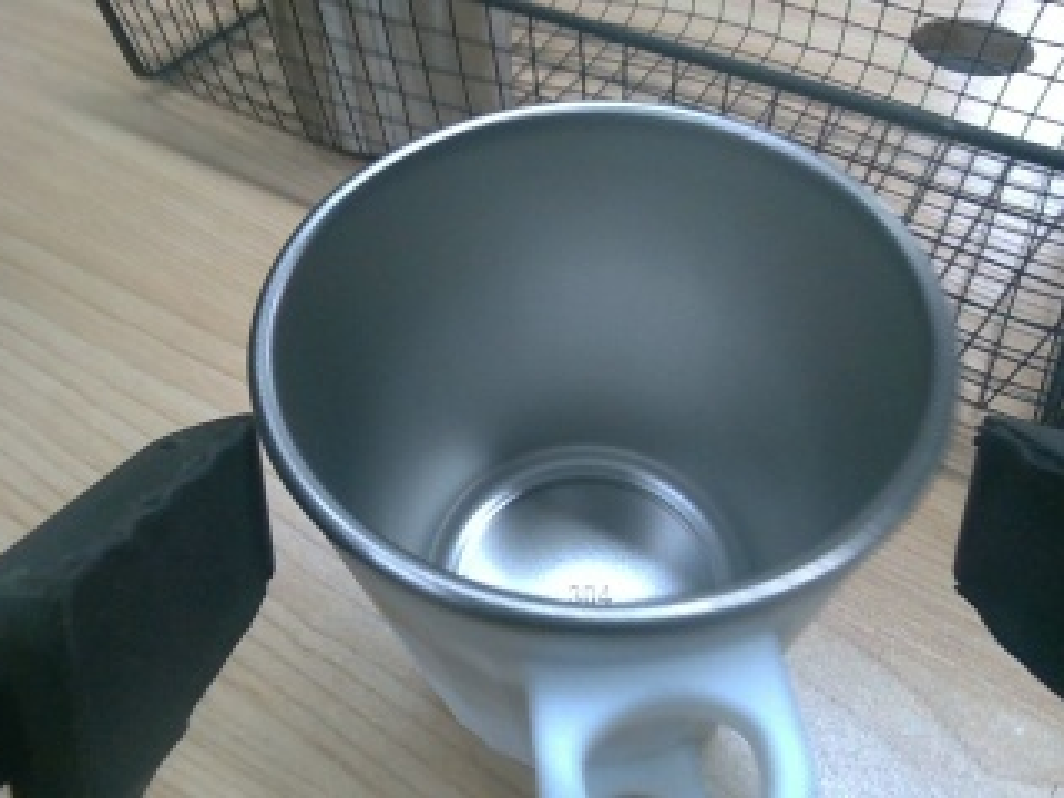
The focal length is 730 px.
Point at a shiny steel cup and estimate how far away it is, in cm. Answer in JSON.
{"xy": [603, 360], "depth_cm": 13.8}
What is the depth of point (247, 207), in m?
0.27
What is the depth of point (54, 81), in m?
0.33
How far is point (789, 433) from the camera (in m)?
0.11
